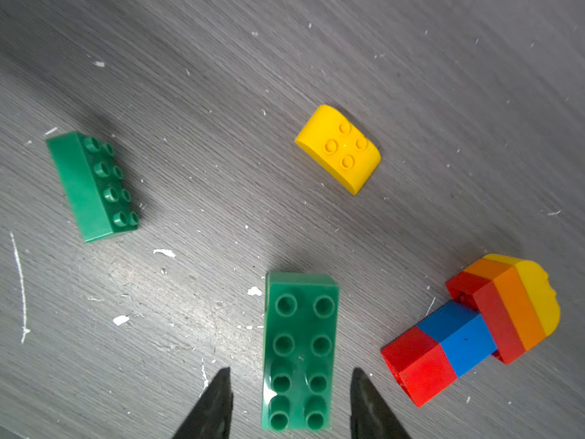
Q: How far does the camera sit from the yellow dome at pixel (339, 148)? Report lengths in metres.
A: about 0.184m
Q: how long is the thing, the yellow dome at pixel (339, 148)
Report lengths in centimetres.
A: about 5.9cm
